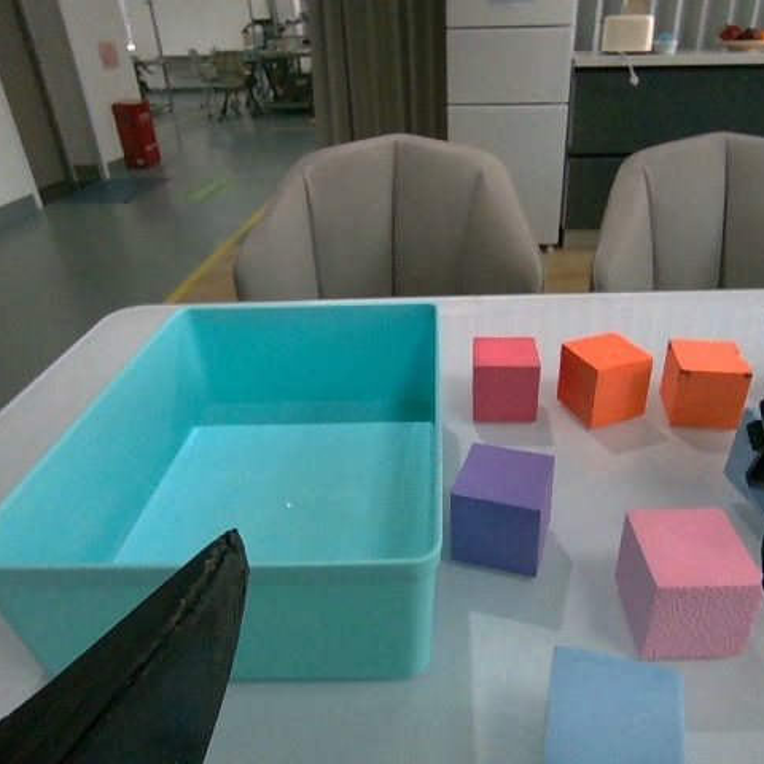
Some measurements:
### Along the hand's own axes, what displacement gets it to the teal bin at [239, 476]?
left by 16.2 centimetres; down by 24.8 centimetres; forward by 33.4 centimetres

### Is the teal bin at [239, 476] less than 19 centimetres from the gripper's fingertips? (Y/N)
N

